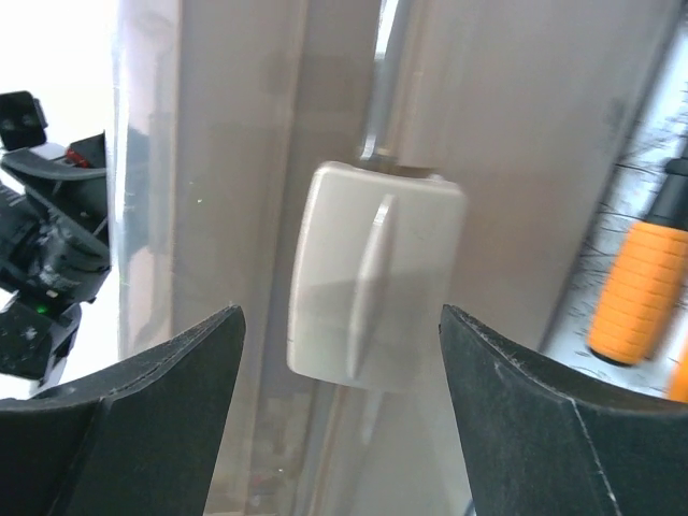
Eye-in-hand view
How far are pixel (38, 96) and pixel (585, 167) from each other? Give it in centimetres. 86.0
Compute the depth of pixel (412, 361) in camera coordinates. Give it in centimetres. 16.9
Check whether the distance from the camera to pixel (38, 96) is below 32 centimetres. no
